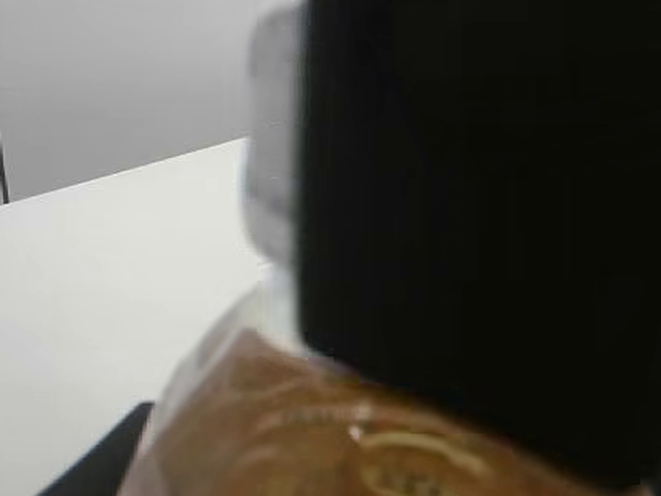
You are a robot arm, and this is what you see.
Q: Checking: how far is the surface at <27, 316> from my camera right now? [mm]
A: Somewhere near 370 mm.
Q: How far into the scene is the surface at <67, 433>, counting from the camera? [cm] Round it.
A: 30 cm, roughly.
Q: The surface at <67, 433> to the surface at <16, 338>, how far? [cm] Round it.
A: Just about 7 cm.
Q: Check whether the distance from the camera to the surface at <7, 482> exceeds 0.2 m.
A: yes
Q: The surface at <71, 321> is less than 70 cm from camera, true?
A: yes
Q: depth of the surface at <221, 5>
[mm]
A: That's 686 mm.
